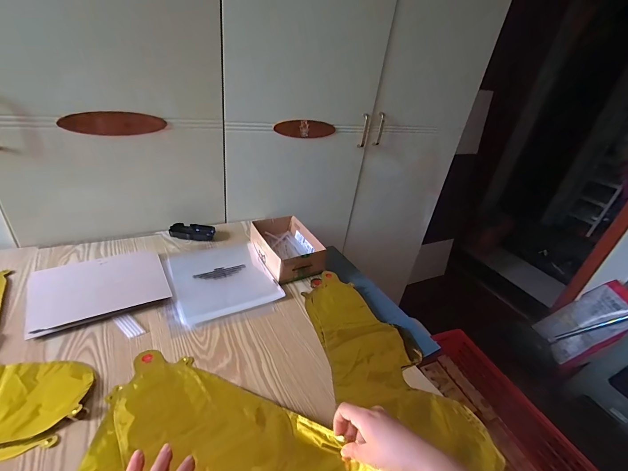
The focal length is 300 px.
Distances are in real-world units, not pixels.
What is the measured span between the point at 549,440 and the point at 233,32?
1.41 metres

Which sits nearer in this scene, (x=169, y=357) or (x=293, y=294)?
(x=169, y=357)

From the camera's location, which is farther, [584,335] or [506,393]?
[584,335]

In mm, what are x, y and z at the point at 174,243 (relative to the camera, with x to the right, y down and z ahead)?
(-360, 21, 779)

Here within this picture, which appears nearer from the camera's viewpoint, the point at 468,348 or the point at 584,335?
the point at 468,348

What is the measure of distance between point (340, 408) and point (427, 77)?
53.16 inches

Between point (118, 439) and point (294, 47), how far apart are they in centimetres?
94.8

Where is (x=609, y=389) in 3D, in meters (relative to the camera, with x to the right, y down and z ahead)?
(1.492, 0.778, 1.527)

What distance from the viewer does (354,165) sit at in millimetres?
1058

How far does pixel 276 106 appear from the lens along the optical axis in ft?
3.14

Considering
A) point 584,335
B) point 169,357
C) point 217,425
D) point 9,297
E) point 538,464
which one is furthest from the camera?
point 584,335

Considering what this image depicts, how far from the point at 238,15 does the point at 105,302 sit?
772mm

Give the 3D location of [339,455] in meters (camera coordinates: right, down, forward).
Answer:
(0.034, 0.286, 0.393)

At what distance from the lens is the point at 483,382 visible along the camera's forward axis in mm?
973

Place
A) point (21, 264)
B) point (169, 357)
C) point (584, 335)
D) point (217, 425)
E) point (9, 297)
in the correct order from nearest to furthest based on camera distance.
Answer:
point (217, 425)
point (169, 357)
point (9, 297)
point (21, 264)
point (584, 335)

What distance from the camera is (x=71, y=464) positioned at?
1.194 feet

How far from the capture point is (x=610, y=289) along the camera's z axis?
1819mm

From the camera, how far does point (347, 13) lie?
805 millimetres

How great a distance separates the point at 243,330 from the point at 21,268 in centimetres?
49.3

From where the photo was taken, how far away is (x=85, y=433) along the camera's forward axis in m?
0.39

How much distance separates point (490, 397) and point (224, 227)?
0.98 m

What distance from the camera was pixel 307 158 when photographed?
1053 millimetres

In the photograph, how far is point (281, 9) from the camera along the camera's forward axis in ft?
2.64
